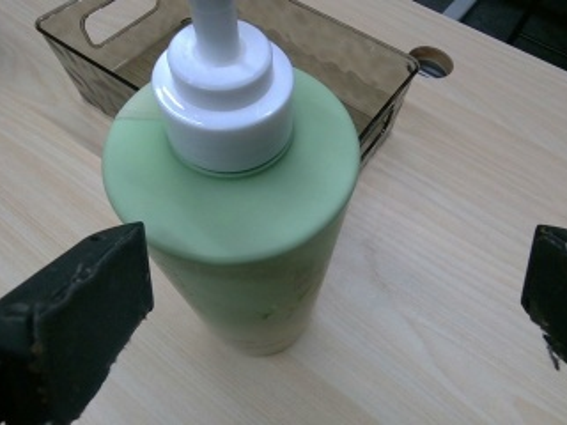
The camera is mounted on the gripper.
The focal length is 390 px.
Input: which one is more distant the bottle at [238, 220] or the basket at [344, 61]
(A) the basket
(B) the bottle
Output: (A) the basket
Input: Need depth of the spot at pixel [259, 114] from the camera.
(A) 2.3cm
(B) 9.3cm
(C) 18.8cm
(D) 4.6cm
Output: (B) 9.3cm
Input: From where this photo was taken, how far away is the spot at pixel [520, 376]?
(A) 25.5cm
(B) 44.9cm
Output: (A) 25.5cm
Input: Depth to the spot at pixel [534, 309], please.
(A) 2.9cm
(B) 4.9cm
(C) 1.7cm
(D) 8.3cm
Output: (D) 8.3cm
